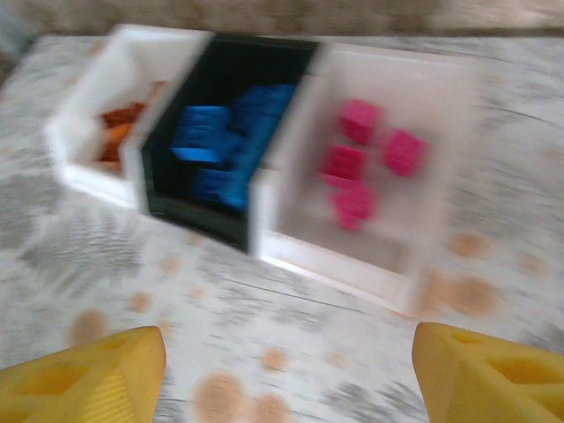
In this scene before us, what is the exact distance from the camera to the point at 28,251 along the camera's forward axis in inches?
14.77

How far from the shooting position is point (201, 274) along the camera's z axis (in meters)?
0.313

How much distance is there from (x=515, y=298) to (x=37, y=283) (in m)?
0.438

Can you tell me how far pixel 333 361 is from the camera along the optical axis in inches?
10.08

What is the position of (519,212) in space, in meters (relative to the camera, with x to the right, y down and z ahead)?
(0.184, 0.001, 0.267)

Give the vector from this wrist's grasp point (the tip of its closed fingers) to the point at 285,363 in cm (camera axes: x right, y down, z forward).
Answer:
(-0.1, 8.2, 17.1)

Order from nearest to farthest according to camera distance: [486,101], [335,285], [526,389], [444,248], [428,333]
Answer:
[526,389] < [428,333] < [335,285] < [444,248] < [486,101]

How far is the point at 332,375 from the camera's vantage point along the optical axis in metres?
0.252

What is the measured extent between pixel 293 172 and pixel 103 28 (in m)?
0.470

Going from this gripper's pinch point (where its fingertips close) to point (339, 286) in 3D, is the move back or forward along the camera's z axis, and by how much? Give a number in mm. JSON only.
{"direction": "forward", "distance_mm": 155}

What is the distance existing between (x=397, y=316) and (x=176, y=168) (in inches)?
8.98

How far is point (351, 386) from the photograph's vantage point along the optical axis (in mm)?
247

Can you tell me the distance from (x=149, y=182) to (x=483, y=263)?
279 mm

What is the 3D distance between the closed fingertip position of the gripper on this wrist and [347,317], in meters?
0.186

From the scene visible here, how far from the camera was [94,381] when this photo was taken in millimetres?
63

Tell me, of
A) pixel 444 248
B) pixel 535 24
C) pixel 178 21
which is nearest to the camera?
pixel 444 248

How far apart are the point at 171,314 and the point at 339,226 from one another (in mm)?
167

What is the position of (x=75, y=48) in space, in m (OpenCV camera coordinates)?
(-0.321, -0.249, 0.522)

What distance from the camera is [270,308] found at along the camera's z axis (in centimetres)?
28.5

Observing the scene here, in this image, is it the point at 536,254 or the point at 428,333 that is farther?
the point at 536,254

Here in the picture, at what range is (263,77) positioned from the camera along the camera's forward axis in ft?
1.103

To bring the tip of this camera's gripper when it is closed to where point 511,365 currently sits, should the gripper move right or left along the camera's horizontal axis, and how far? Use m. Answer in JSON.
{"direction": "right", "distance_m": 0.046}

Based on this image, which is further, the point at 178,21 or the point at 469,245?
the point at 178,21

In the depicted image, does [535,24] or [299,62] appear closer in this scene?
[299,62]

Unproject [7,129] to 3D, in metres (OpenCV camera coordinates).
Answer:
(-0.390, -0.114, 0.478)

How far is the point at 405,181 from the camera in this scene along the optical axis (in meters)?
0.299

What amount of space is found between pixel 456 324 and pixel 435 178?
0.119 meters
